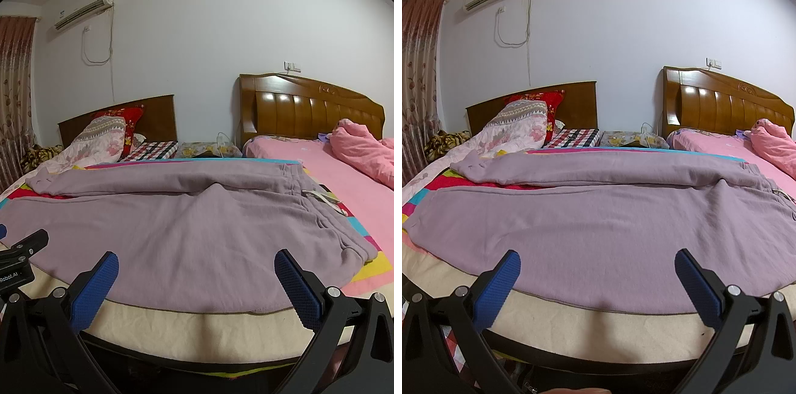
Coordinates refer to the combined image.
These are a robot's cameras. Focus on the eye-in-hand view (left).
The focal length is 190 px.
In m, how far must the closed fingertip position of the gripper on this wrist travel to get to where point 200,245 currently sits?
0.085

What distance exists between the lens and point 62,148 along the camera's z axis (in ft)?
5.917

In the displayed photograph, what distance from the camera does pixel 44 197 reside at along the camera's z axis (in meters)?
0.403

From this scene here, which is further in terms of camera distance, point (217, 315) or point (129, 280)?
point (129, 280)

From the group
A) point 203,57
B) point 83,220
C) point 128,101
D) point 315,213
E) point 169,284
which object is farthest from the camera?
point 128,101

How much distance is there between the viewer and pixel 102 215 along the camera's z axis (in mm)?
298

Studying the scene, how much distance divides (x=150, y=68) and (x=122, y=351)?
6.259 ft

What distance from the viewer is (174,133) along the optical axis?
5.608 feet

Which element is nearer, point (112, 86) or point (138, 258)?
point (138, 258)

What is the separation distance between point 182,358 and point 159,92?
72.46 inches

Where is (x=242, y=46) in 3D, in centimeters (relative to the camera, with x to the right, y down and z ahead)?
(40.5, -135.8, 124.3)

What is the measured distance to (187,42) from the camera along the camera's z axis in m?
1.274

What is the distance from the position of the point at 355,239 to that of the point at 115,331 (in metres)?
0.324

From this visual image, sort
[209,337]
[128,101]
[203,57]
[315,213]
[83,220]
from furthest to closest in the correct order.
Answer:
[128,101] → [203,57] → [83,220] → [315,213] → [209,337]

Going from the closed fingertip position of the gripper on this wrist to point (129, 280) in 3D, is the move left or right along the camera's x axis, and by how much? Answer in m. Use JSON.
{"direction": "left", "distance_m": 0.075}

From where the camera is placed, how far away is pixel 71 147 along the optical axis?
1387 mm

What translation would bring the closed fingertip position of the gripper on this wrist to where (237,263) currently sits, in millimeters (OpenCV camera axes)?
(40, 31, 56)

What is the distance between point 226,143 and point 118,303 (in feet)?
4.882

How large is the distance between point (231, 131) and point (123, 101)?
43.86 inches

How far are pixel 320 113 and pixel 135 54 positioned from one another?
71.48 inches

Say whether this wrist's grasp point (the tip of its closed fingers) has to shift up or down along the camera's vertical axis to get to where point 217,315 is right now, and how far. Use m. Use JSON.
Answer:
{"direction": "down", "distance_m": 0.066}

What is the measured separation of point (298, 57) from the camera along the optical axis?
1.193 m

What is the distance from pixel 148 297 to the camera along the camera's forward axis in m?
0.158

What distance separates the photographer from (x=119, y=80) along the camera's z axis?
1475mm

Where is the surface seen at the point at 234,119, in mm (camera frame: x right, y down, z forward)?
(342, -716, 1611)

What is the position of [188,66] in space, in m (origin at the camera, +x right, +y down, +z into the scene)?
(-0.084, -1.183, 1.395)
